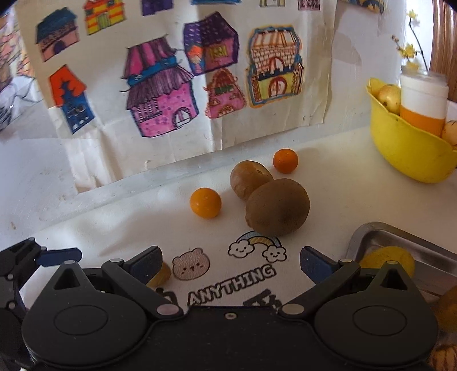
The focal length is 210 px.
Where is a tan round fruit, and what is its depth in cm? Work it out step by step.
Pixel: (248, 178)
Edges: (232, 189), (263, 165)
Size in the image = sqrt((263 - 232)^2 + (189 - 165)^2) = 39 px
Actual size: about 4.4 cm
Depth = focal length * actual size / size in the image = 210 * 4.4 / 39 = 23.7 cm
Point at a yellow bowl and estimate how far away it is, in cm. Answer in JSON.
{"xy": [405, 153], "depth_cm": 21.5}
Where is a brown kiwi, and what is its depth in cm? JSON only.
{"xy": [278, 207], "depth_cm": 18.8}
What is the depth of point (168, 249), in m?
0.221
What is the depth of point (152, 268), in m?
0.107
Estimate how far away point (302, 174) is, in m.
0.277
